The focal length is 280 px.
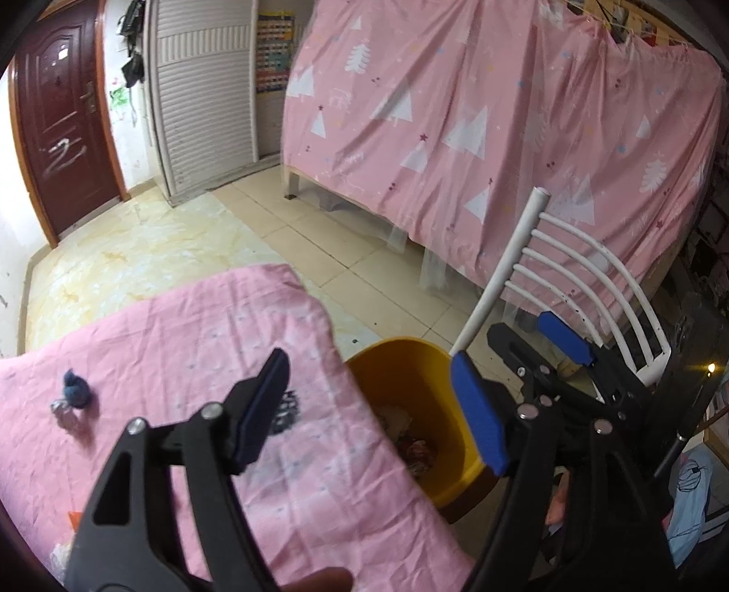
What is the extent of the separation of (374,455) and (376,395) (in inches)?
11.84

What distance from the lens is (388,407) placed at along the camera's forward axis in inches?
20.37

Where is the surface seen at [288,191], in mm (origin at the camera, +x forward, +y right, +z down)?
(1746, -506, -691)

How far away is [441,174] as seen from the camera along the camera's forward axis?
105.5cm

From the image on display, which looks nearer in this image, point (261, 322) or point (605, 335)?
point (261, 322)

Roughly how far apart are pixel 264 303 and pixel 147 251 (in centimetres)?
162.3

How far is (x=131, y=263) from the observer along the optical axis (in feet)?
4.093

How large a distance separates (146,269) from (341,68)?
4.874 feet

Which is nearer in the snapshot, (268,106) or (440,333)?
(440,333)

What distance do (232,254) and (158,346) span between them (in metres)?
1.301

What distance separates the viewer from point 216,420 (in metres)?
0.069

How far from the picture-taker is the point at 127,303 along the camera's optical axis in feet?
3.535

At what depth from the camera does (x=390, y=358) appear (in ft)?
1.381

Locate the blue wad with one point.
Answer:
[77, 393]

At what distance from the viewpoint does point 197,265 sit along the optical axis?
1.310 metres

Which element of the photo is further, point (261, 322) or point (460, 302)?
point (460, 302)

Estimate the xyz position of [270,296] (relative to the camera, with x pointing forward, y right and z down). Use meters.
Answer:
(0.277, -0.095, 0.001)

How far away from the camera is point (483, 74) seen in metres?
0.763
